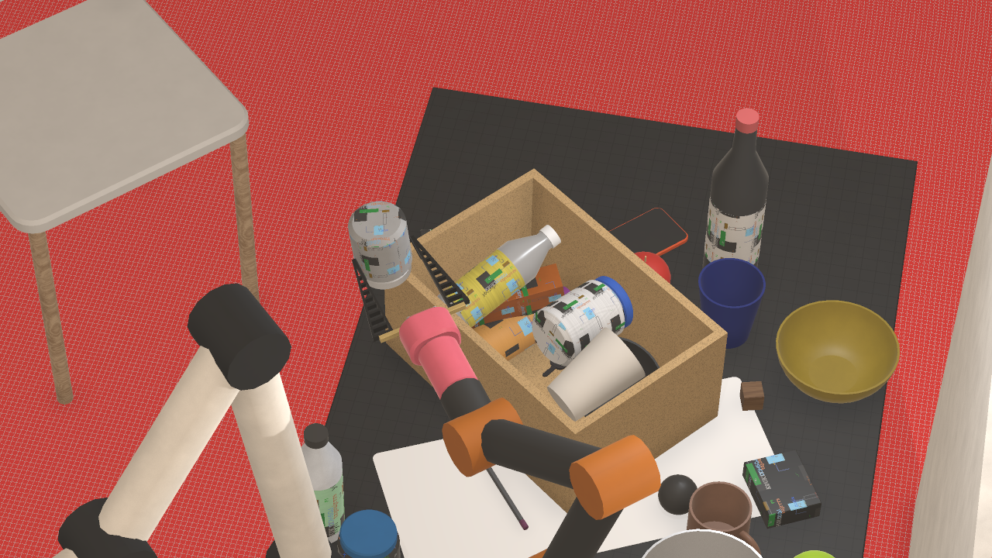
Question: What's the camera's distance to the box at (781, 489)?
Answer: 3.38 m

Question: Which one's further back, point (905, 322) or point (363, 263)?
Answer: point (905, 322)

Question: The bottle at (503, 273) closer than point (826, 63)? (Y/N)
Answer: Y

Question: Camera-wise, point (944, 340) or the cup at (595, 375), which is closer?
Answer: the cup at (595, 375)

